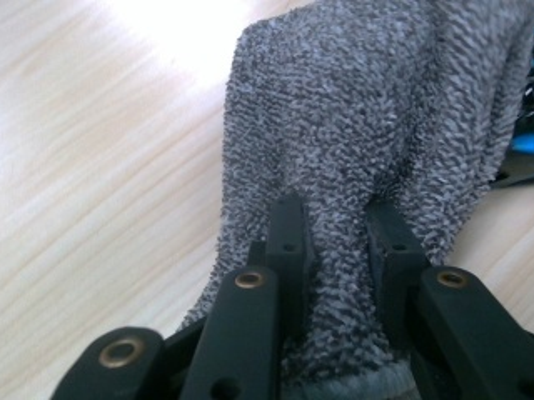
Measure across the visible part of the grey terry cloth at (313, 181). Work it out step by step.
True span ~ 8.2 cm
Edge pixels: (224, 165), (470, 209)
Span in the image = sqrt((470 - 224)**2 + (209 - 165)**2) = 250 px
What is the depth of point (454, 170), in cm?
9.7
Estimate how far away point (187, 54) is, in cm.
20.9
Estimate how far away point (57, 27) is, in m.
0.237
